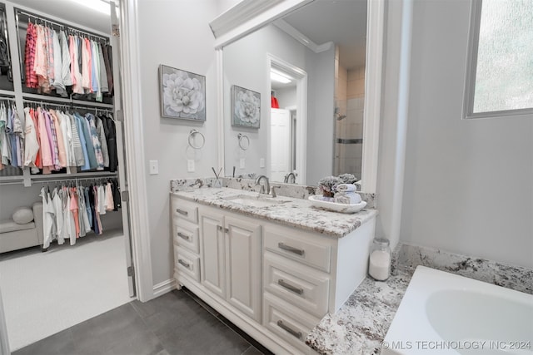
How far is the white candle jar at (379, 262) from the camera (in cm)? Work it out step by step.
Edge pixels: (382, 238), (379, 281)
Real span ≈ 25.4 cm
Apparent span = √((382 - 379)² + (281 - 238)²) = 43 px
Focal length ≈ 220 px
Depth = focal length × real span / apparent span = 220 × 25.4 / 43 = 130.0 cm
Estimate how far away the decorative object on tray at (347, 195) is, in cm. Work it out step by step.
Edge pixels: (333, 197), (361, 197)
Real span ≈ 16.4 cm
Apparent span = 361 - 333 = 28 px
Depth = focal length × real span / apparent span = 220 × 16.4 / 28 = 128.9 cm
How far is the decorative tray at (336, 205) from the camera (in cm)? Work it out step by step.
Edge pixels: (308, 199), (366, 205)
Real span ≈ 34.2 cm
Apparent span = √((366 - 308)² + (205 - 199)²) = 58 px
Depth = focal length × real span / apparent span = 220 × 34.2 / 58 = 129.7 cm
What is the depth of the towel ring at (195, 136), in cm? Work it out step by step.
Edge pixels: (195, 129), (195, 149)
Real span ≈ 19.6 cm
Apparent span = 149 - 129 = 20 px
Depth = focal length × real span / apparent span = 220 × 19.6 / 20 = 215.6 cm
